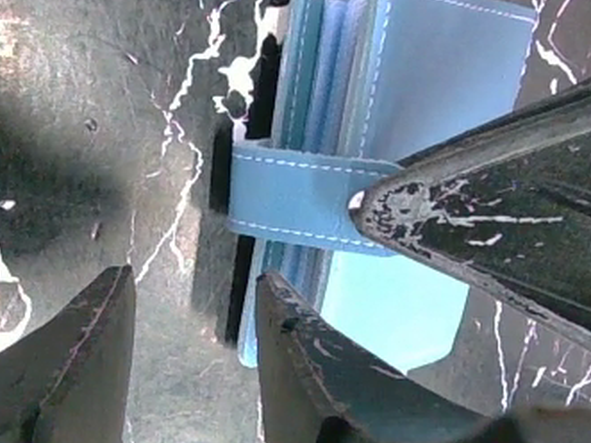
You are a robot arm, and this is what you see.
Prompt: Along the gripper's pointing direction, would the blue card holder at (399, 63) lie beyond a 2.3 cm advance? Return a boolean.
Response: true

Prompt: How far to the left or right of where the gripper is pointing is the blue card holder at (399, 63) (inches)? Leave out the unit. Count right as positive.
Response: 1.8

